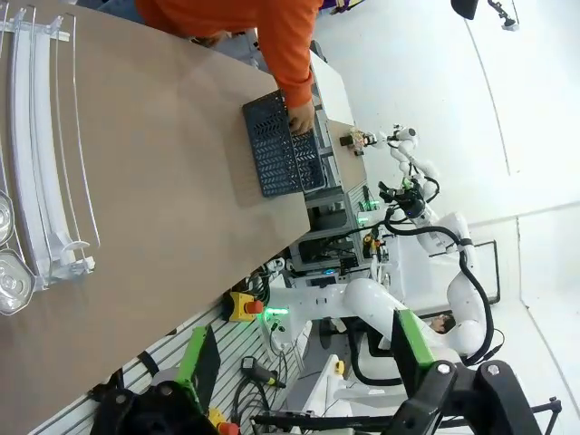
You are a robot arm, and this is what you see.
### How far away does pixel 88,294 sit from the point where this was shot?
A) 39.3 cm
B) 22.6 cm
A) 39.3 cm

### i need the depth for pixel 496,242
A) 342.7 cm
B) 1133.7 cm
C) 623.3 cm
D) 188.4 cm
A) 342.7 cm

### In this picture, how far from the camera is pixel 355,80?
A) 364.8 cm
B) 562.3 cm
A) 364.8 cm

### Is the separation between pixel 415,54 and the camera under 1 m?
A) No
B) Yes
A) No

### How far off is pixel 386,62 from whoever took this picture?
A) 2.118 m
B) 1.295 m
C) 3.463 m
C) 3.463 m

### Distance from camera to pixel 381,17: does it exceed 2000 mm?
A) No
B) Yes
B) Yes

